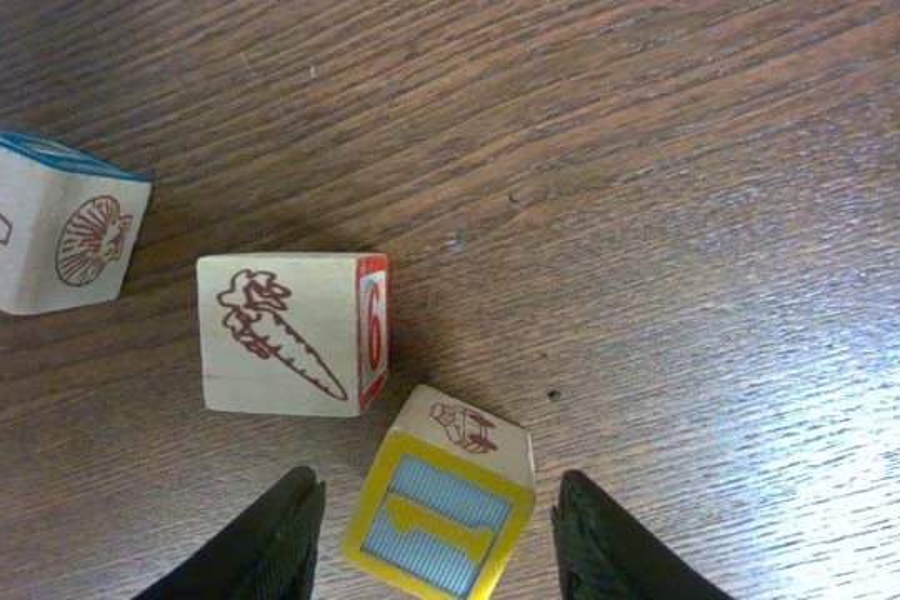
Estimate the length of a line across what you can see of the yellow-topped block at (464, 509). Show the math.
Actual size ≈ 3.0 cm
Endpoints: (373, 468), (518, 534)
Size in pixels = √((518 − 373)² + (534 − 468)²) = 159 px
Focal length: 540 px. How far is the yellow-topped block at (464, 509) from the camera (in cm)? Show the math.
Distance from the camera = focal length × actual size ÷ size in pixels = 540 × 3.0 ÷ 159 = 10.2 cm
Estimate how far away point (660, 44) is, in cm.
12.0
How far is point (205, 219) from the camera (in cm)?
13.5
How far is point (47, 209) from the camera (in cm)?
10.6
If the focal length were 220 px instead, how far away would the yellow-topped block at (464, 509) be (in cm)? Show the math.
Distance from the camera = focal length × actual size ÷ size in pixels = 220 × 3.0 ÷ 159 = 4.2 cm
